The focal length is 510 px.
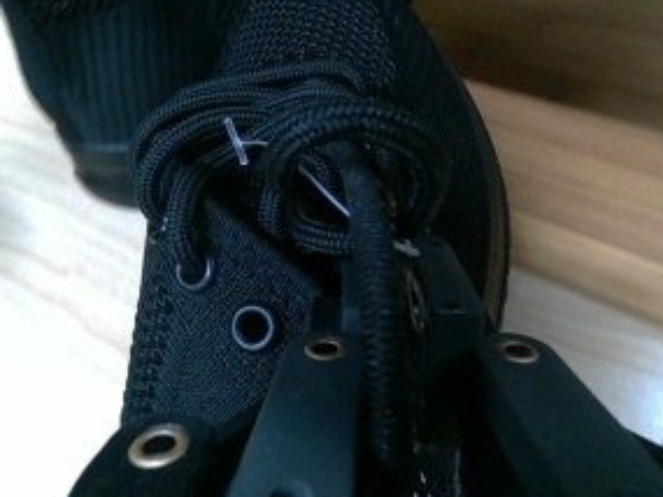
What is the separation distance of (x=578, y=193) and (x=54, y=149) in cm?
30.1

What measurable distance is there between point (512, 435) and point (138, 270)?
228 mm

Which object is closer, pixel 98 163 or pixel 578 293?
pixel 578 293

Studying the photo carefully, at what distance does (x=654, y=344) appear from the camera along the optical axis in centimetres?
17.5

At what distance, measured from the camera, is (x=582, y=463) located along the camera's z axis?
5.2 cm

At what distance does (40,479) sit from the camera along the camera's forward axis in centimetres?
21.4

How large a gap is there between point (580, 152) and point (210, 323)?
0.185m

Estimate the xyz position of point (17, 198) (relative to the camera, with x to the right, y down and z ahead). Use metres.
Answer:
(-0.187, -0.030, 0.307)

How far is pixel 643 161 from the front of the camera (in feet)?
0.685

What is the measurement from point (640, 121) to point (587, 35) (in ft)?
0.204

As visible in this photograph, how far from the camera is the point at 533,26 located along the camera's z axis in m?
0.264

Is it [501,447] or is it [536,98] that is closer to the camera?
[501,447]

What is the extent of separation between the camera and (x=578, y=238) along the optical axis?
7.69 inches

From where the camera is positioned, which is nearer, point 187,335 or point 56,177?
point 187,335

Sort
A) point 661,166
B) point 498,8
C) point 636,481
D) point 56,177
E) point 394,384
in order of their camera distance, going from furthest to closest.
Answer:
1. point 56,177
2. point 498,8
3. point 661,166
4. point 394,384
5. point 636,481

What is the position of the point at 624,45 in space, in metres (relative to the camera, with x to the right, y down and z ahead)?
(0.144, -0.100, 0.243)

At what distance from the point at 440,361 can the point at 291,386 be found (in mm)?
24

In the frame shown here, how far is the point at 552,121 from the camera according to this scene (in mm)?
231

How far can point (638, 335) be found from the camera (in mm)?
178

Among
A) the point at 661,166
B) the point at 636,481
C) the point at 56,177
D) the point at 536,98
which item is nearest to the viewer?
the point at 636,481

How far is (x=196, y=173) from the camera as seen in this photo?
10.8 centimetres

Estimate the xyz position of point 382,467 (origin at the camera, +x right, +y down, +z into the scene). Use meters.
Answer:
(0.007, 0.030, 0.068)

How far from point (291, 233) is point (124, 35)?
5.56 inches
